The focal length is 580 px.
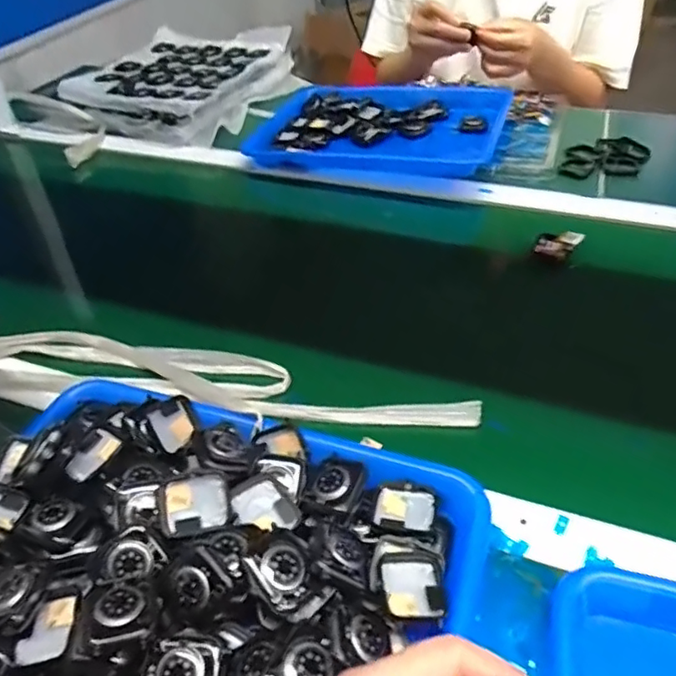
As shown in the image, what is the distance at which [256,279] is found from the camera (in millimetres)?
1357

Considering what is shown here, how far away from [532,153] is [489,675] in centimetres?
70.1

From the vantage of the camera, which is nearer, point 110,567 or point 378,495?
point 110,567

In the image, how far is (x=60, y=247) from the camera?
1012 millimetres

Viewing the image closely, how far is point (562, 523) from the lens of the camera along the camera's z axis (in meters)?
0.387

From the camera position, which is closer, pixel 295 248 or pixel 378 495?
pixel 378 495

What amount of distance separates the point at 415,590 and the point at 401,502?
61 millimetres

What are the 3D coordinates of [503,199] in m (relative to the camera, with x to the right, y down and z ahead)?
(0.202, -0.170, 0.711)

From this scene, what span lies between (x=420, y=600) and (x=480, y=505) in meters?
0.069

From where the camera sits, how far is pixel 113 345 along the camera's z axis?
53.6cm

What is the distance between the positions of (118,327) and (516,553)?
991mm

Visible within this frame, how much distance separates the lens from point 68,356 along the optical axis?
532mm

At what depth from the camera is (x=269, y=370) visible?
50.6cm

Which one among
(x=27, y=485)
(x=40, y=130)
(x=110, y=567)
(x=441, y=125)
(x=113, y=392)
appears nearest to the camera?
(x=110, y=567)

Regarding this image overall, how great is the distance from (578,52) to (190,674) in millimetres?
1007

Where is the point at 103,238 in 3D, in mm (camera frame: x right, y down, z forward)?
(-406, -172, 1005)

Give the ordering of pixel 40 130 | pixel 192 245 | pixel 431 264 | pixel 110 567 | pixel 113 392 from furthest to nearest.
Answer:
pixel 431 264, pixel 192 245, pixel 40 130, pixel 113 392, pixel 110 567

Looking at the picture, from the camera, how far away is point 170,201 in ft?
3.486

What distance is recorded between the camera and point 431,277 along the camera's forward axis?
4.352 feet

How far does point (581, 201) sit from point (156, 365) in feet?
1.675

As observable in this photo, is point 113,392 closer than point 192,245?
Yes

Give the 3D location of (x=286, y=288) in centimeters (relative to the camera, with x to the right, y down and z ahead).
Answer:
(-12.3, -11.9, 140.0)

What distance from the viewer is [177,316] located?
128.0 centimetres
